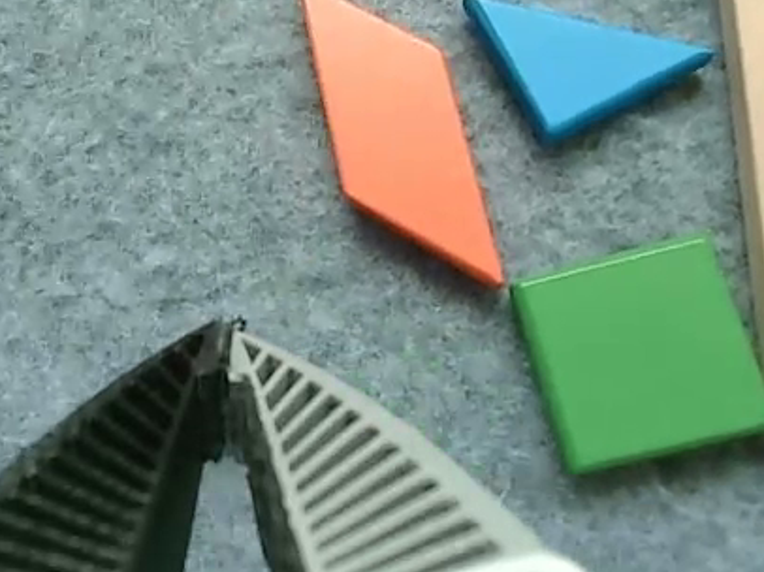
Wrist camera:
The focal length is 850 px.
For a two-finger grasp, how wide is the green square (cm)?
About 3.4 cm
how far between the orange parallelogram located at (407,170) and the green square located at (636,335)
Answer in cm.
About 5.0 cm
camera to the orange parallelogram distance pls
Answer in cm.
About 16.1 cm
